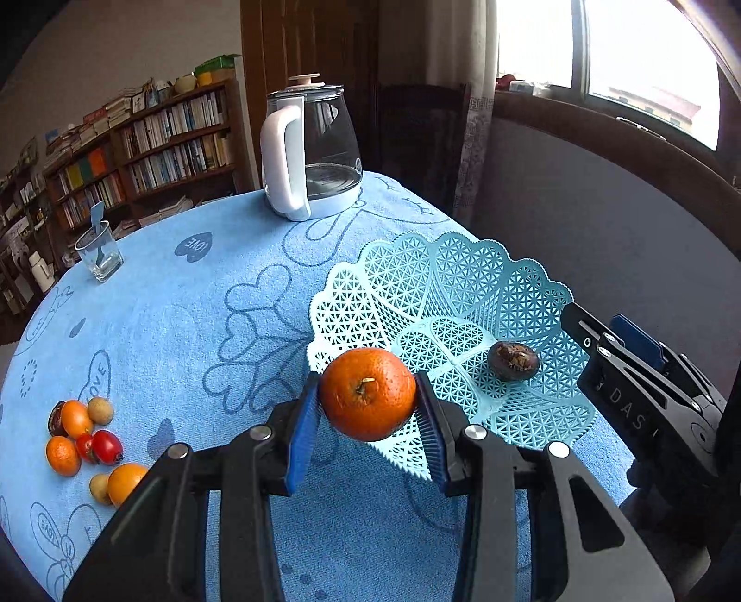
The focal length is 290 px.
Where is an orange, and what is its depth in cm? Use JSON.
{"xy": [366, 389], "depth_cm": 9.9}
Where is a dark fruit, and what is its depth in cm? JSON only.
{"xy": [510, 360], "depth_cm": 18.3}
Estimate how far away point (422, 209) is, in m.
0.396
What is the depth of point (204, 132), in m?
1.185
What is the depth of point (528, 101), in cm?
61.4
